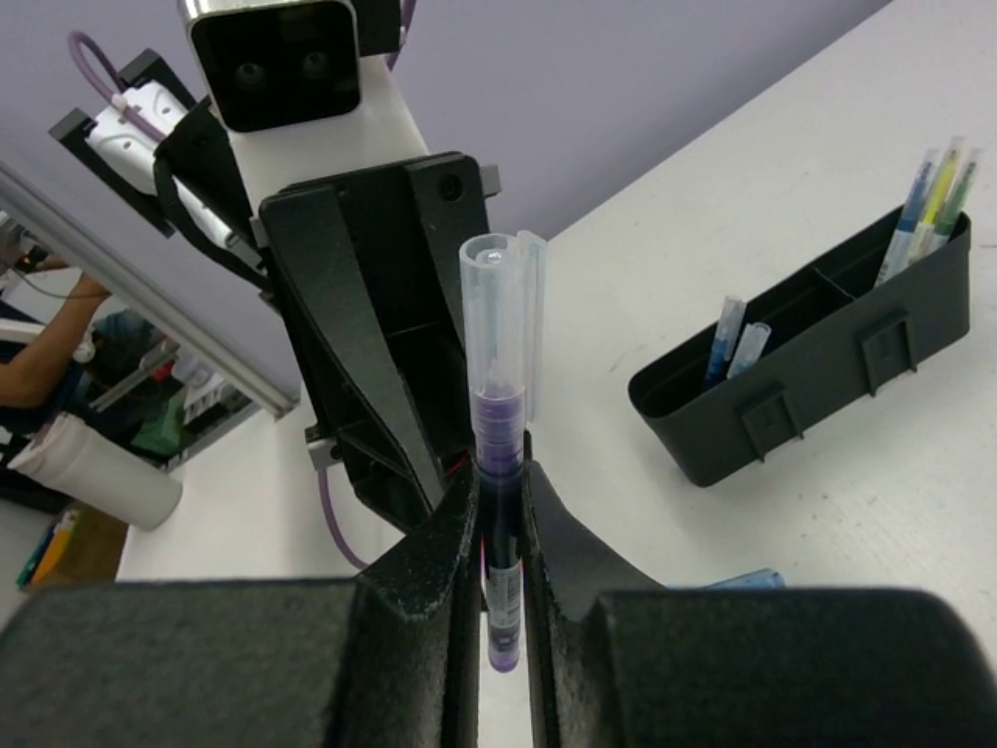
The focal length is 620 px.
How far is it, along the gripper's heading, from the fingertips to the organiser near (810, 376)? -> 0.189 meters
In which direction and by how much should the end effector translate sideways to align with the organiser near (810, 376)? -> right: 0.206 meters
